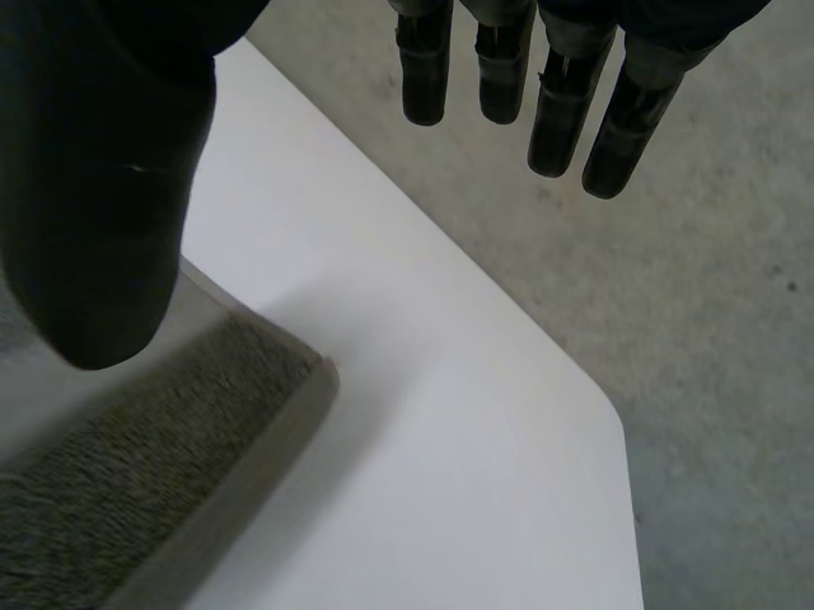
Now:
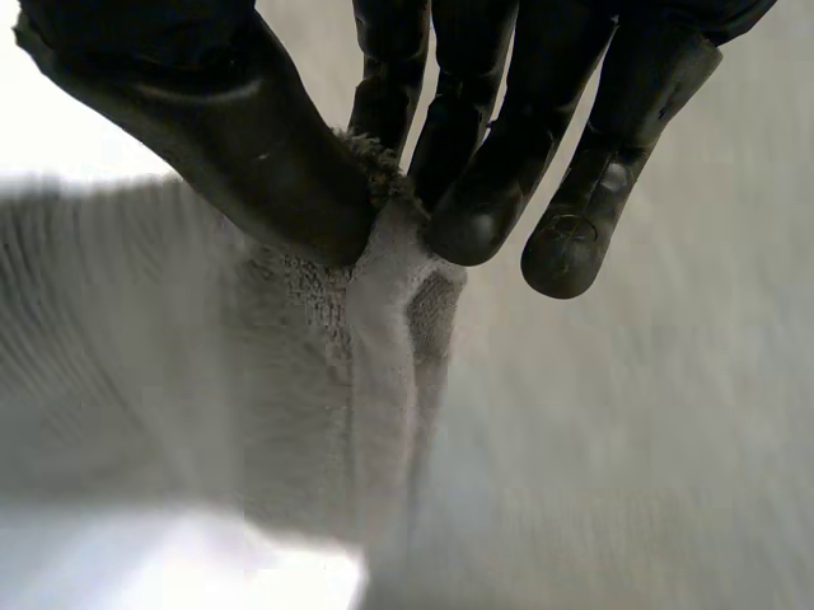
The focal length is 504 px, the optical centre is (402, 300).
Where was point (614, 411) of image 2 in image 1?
out of view
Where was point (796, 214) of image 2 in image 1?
out of view
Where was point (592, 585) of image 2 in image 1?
out of view
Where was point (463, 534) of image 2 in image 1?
[705, 583]
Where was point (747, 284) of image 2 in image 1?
out of view
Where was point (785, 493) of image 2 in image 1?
out of view
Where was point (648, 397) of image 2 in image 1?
out of view
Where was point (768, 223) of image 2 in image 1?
out of view
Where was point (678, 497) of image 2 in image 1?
out of view
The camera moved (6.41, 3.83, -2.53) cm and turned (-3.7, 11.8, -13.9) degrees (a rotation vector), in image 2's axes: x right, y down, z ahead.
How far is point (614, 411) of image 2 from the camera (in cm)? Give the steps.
In image 1: out of view, so can't triangulate
Depth by eye ≈ 60.8 cm
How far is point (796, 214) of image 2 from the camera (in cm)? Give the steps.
In image 1: out of view, so can't triangulate
Depth by eye ≈ 49.2 cm
